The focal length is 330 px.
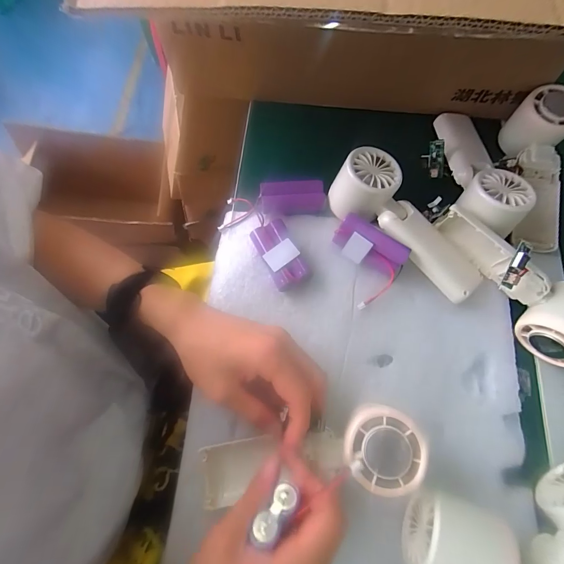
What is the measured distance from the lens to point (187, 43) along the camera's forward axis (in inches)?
13.35

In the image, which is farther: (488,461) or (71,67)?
(71,67)

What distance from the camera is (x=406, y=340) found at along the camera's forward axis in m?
0.300

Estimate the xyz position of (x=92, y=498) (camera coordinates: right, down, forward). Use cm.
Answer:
(-14.5, 16.6, 25.3)

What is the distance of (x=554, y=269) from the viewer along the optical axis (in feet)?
1.115

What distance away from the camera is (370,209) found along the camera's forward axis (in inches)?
12.37

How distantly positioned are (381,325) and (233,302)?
13.9 cm

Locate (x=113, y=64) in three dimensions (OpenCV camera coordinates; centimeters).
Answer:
(-75.7, -98.2, 148.6)

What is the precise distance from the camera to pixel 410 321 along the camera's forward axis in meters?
0.303

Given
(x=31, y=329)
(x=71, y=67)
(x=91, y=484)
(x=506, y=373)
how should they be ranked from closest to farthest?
(x=31, y=329) → (x=91, y=484) → (x=506, y=373) → (x=71, y=67)

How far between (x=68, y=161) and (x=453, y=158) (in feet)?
3.203

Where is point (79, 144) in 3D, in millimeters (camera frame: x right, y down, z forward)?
(-532, -362, 865)

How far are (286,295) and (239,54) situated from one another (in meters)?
0.253

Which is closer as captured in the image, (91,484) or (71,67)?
(91,484)

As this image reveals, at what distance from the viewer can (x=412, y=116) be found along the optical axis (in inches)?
15.44

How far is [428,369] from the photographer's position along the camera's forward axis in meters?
0.294

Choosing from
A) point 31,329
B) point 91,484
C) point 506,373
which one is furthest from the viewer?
point 506,373

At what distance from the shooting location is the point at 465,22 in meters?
0.195

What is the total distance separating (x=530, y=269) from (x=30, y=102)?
2.134 metres

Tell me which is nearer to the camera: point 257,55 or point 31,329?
point 31,329

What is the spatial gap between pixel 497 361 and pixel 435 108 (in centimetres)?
28.3

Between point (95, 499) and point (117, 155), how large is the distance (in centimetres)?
87.1

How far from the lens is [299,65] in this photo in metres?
0.332
